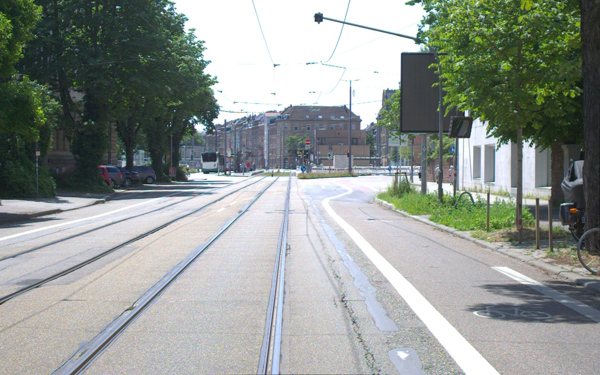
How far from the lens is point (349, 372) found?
8.02 metres

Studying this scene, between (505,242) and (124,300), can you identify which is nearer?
(124,300)

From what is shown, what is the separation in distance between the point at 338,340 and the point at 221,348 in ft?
3.40

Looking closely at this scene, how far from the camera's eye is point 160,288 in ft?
44.4

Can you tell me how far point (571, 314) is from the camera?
11407mm

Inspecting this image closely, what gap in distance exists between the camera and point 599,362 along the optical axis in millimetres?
8696

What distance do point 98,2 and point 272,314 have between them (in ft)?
158

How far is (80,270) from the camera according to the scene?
52.1 feet

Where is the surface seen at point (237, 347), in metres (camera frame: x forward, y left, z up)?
(9.15, 0.52, -1.39)

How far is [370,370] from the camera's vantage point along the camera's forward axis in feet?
26.7

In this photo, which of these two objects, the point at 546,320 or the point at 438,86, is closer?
the point at 546,320

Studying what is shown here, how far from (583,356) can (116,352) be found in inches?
153

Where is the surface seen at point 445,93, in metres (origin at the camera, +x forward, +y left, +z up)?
(41.18, -5.65, 3.45)

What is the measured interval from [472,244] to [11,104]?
18874 mm

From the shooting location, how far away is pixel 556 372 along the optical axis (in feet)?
26.6

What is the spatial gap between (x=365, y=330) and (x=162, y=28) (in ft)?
172

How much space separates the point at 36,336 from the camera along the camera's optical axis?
9535 millimetres

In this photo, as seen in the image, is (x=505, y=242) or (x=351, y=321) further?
(x=505, y=242)

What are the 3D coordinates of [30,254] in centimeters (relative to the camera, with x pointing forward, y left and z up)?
(1866, 466, -123)

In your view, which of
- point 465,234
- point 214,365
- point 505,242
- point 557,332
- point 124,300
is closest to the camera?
point 214,365

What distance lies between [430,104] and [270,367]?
33648mm

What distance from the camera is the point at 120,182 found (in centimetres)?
6485

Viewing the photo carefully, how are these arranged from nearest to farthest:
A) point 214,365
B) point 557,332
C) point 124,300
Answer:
point 214,365
point 557,332
point 124,300
